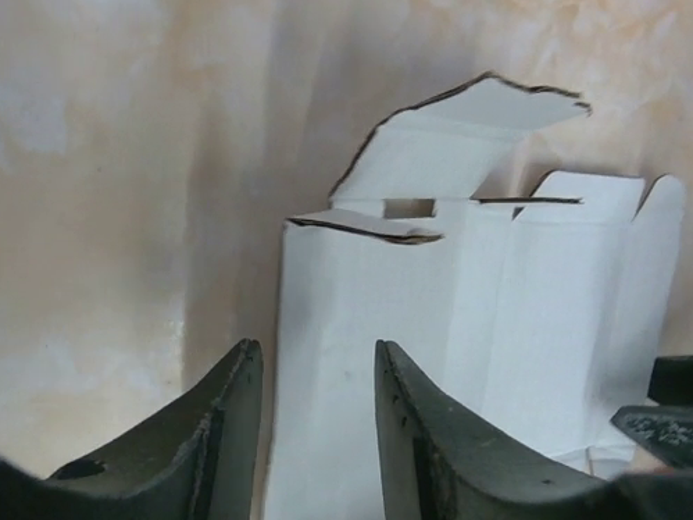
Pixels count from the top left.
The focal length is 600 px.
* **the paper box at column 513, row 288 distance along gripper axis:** 7 cm
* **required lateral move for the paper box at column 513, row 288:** right
